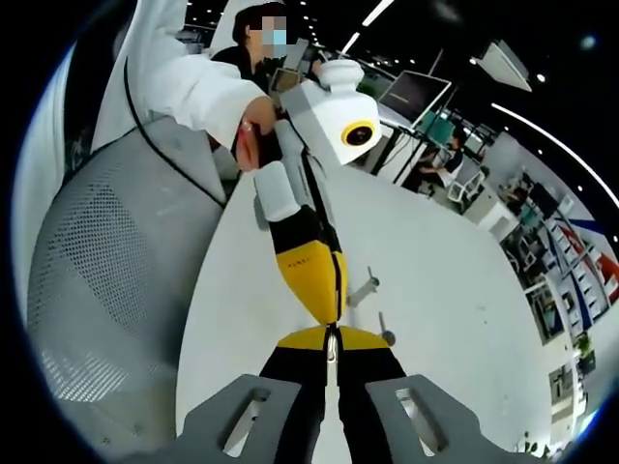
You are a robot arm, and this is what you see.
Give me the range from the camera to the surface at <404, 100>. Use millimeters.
620 mm
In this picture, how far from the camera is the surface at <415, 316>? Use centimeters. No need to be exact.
30 cm
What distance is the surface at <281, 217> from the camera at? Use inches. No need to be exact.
4 in
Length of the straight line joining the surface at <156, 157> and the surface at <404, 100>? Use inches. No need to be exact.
32 in
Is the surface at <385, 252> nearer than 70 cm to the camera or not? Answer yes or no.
Yes
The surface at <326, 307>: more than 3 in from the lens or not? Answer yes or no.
Yes
